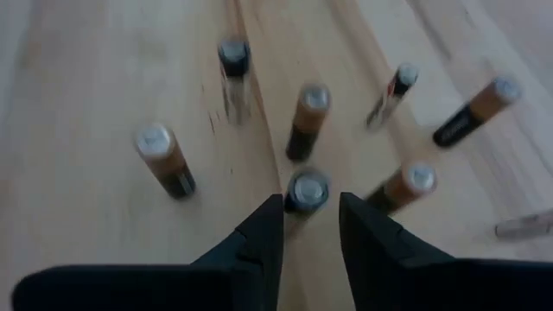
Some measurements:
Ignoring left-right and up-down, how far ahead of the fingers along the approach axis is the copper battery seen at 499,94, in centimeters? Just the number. 3.2
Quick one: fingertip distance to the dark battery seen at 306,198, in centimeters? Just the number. 1.8
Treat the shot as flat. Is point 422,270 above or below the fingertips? below
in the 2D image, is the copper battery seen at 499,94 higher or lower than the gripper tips higher
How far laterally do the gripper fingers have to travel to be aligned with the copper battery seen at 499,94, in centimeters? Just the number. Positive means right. +8.9
